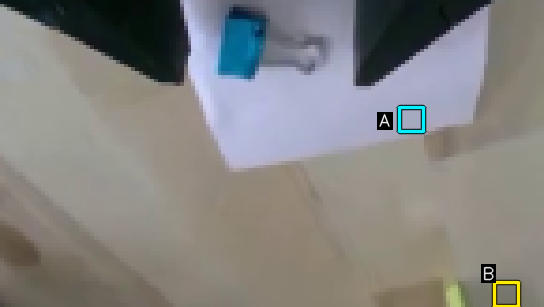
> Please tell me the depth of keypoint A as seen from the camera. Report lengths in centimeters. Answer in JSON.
{"answer_cm": 14.0}
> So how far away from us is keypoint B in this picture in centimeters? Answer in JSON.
{"answer_cm": 20.8}
